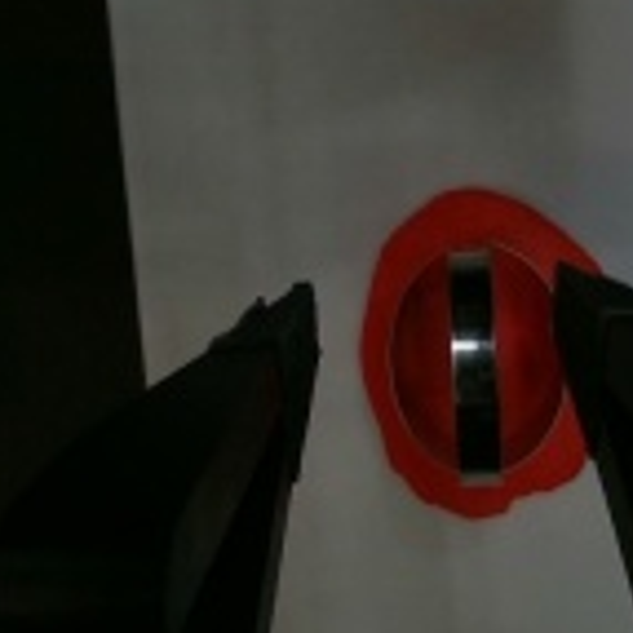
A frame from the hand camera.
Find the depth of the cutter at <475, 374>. I'd estimate 19.0 cm.
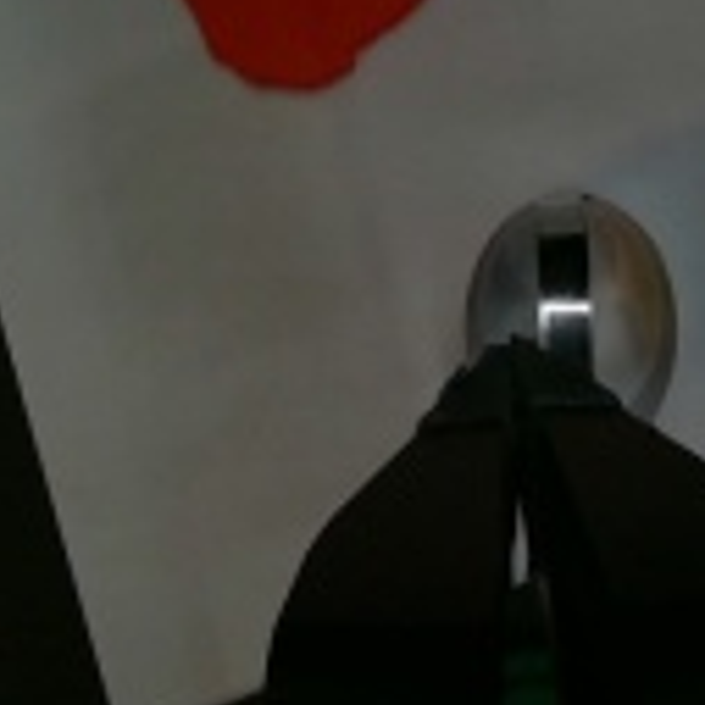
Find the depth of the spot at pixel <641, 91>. I'd estimate 23.8 cm.
